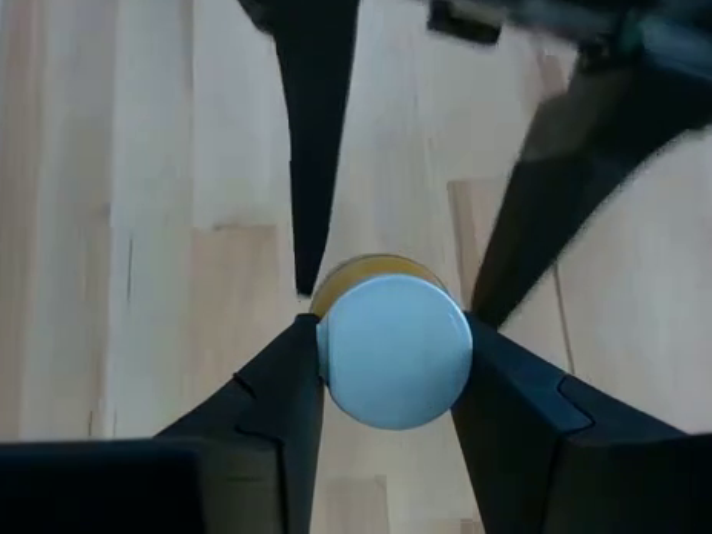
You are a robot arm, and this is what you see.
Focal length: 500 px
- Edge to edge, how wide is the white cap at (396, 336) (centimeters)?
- Roughly 2.6 centimeters.
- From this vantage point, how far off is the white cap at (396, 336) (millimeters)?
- Roughly 85 millimeters.
